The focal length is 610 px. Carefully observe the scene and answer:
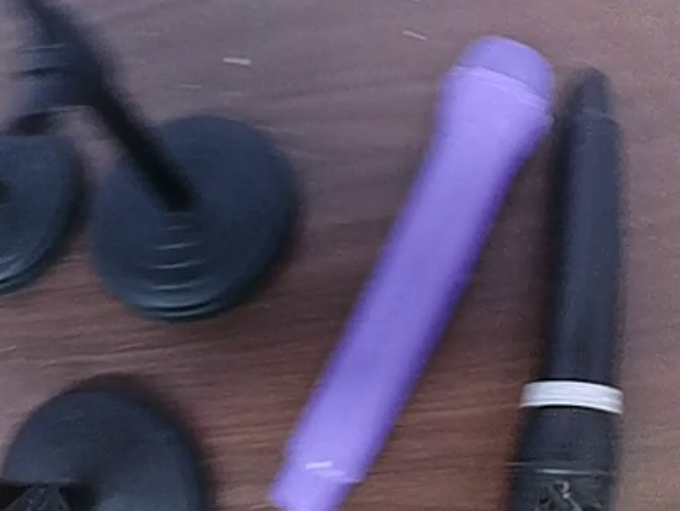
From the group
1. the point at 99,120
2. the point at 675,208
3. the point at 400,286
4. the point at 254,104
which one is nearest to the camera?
the point at 99,120

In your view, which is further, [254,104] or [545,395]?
[254,104]

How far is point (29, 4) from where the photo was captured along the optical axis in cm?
15.6

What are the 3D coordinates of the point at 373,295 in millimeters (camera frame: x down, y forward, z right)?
(17, 254, 14)

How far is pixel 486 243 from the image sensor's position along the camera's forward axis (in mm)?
284

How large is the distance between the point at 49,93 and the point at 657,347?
26.9cm

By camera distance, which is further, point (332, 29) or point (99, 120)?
point (332, 29)

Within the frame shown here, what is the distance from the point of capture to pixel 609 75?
31.0cm

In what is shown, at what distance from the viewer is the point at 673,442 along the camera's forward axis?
238mm

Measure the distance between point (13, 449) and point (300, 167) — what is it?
20.5 centimetres

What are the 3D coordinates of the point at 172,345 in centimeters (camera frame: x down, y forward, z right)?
(4.4, 28.3, -8.0)

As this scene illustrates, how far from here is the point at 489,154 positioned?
26.2 cm

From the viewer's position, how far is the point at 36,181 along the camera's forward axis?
310mm

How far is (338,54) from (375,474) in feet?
0.746

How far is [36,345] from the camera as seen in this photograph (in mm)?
291

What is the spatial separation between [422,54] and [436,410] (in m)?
0.194

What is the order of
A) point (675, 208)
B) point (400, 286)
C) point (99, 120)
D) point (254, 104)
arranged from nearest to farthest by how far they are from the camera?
1. point (99, 120)
2. point (400, 286)
3. point (675, 208)
4. point (254, 104)

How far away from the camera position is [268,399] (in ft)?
0.881

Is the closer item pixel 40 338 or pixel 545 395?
pixel 545 395

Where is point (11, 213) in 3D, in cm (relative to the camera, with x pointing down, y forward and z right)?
(-2.1, 30.4, -18.3)

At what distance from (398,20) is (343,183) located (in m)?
0.114

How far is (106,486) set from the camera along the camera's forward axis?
0.243 metres

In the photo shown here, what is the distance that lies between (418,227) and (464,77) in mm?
76
